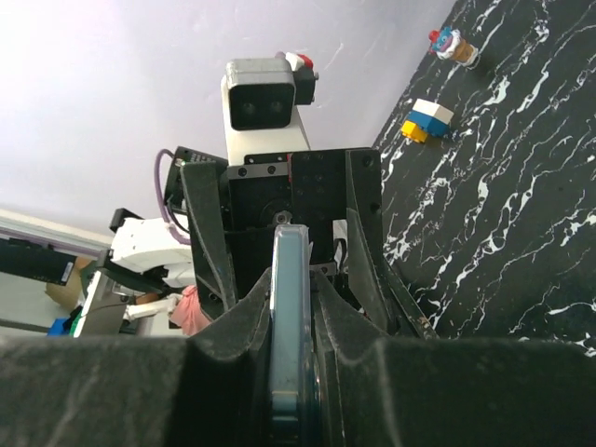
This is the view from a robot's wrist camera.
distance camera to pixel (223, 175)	24.2 centimeters.
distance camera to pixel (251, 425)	6.3 centimeters.
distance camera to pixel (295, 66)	23.4 centimeters.
